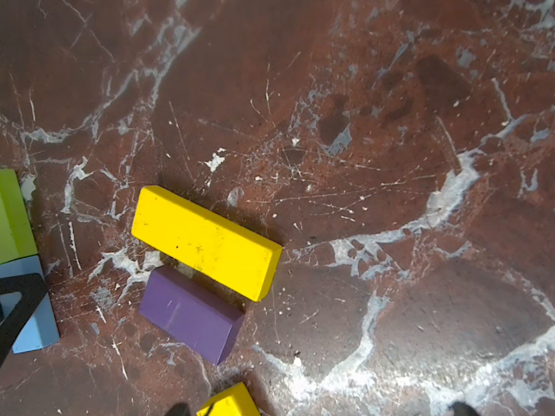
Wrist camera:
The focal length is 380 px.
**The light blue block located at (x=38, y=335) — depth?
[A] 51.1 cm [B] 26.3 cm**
B

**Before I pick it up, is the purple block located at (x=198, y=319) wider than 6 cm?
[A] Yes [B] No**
B

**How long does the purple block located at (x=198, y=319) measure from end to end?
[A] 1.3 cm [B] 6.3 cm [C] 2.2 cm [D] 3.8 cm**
B

